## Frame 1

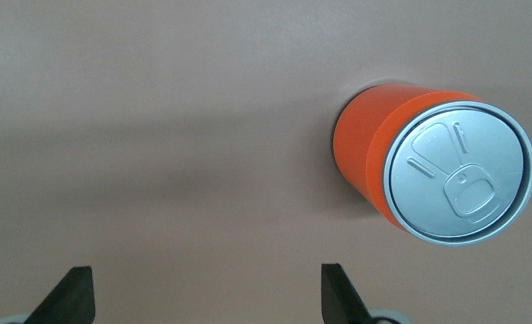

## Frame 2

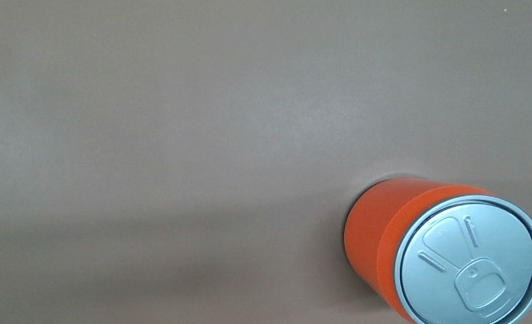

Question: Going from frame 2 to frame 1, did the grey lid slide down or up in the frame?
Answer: up

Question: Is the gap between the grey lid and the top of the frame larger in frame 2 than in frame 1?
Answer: yes

